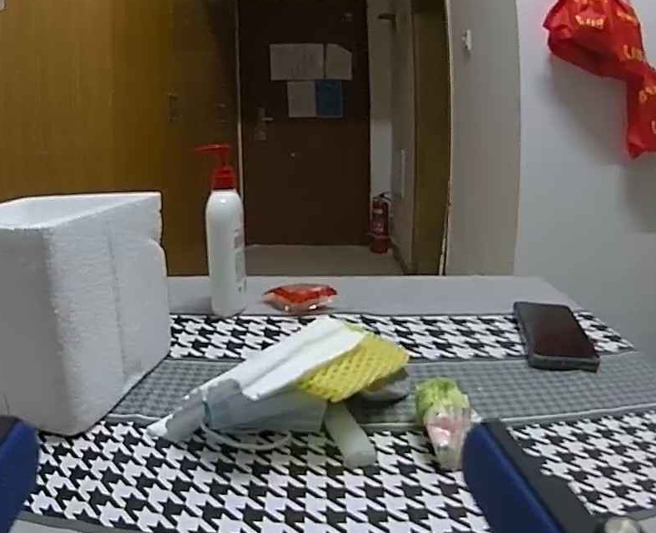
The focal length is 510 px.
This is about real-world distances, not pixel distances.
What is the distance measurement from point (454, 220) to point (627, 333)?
0.923 metres

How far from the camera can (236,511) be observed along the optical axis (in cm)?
27.8

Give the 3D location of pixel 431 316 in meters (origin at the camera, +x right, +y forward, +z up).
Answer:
(0.126, 0.607, -0.060)

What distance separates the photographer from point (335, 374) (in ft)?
1.088

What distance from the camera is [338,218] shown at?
165.39 inches

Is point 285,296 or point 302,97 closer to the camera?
point 285,296

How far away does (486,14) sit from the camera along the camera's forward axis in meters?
1.609

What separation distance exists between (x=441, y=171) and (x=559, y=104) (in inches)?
61.38

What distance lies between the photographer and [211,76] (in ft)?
9.748

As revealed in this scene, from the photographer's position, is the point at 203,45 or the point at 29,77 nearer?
the point at 29,77

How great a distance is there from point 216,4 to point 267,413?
3.285m

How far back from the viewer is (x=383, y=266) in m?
3.677

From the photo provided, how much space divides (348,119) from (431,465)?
12.771ft

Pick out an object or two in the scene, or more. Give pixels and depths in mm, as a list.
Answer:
- white foam box (37, 305): 304 mm
- red packet (300, 296): 605 mm
- black phone (554, 336): 509 mm
- pump bottle (226, 246): 572 mm
- white foam strip (350, 431): 350 mm

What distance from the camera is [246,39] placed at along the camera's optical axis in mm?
3809

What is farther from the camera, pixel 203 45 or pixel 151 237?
pixel 203 45

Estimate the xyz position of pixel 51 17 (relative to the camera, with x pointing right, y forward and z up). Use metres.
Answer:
(-0.907, 1.397, 0.862)

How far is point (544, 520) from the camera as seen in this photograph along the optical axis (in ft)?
0.250
